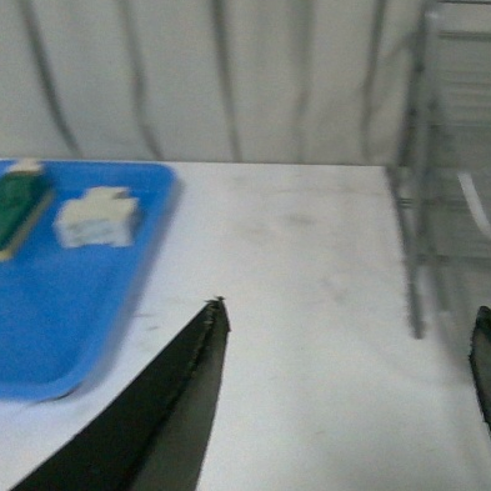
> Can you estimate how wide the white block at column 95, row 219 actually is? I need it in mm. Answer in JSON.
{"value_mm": 86}
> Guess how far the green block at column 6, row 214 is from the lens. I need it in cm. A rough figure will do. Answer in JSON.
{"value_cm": 56}
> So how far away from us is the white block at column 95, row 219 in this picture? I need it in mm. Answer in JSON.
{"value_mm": 543}
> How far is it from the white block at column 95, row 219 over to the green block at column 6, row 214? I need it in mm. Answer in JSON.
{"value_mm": 111}
